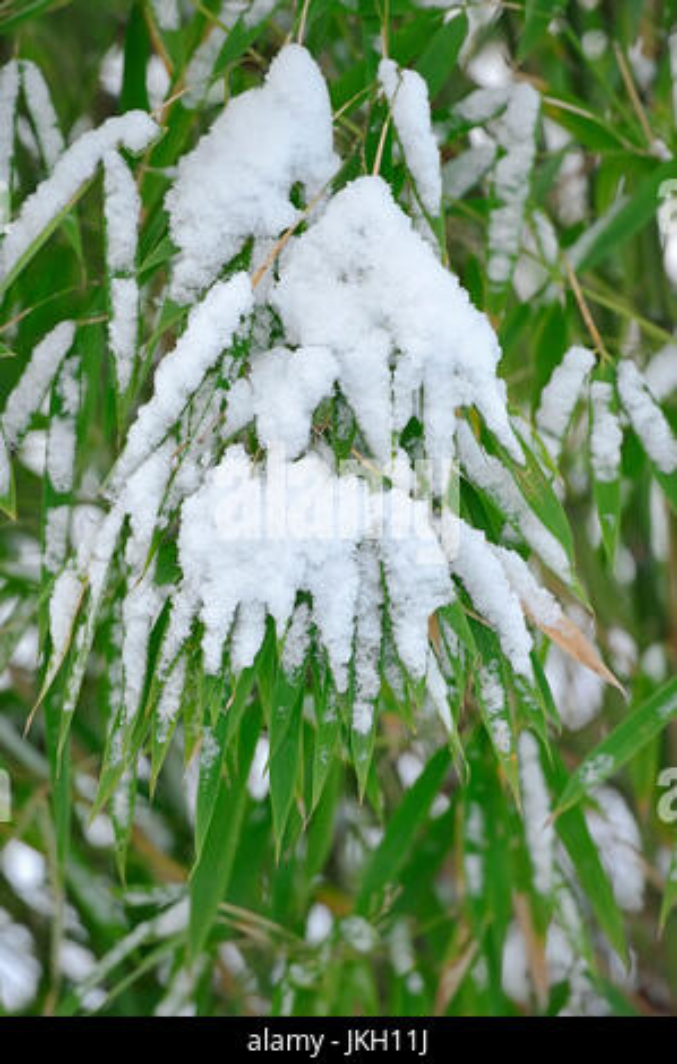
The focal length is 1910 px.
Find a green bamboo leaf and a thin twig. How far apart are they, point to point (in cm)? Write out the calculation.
Green bamboo leaf: at (220, 838), depth ≈ 79.4 cm
Thin twig: at (585, 313), depth ≈ 78.5 cm
Difference across the image ≈ 26.4 cm
Depth difference = 79.4 - 78.5 = 0.9 cm
Straight-line distance = √(difference across the image² + depth difference²) = √(26.4² + 0.9²) = 26.4 cm
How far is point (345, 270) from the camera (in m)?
0.66
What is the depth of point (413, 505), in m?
0.62
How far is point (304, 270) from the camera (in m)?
0.66
